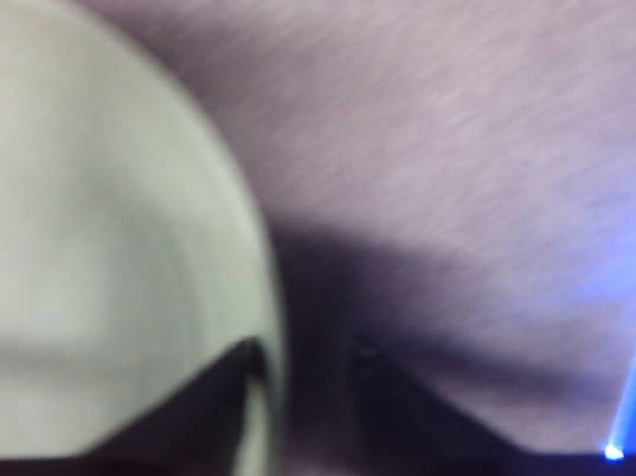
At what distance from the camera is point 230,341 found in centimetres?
13.5

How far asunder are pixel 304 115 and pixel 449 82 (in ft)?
0.123

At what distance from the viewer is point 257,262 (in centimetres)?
12.9

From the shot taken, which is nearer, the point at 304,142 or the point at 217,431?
the point at 217,431

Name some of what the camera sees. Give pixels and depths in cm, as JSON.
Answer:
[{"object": "green plate", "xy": [70, 232], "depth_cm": 14.6}]

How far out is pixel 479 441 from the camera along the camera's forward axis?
8.3 centimetres

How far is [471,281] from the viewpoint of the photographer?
0.447 feet

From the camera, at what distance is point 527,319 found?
0.134 m

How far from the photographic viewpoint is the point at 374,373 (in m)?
0.108

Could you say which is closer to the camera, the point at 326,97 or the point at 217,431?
the point at 217,431

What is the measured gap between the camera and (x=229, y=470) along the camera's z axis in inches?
4.14

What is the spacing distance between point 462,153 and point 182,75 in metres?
0.078

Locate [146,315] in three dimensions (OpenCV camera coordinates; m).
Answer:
(-0.046, 0.021, 0.143)

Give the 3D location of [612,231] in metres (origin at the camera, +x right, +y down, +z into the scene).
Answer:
(0.070, -0.002, 0.130)

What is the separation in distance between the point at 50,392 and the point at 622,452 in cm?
14.8

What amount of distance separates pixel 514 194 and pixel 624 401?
56mm

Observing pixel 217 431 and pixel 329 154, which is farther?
pixel 329 154

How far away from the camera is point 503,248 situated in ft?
0.444
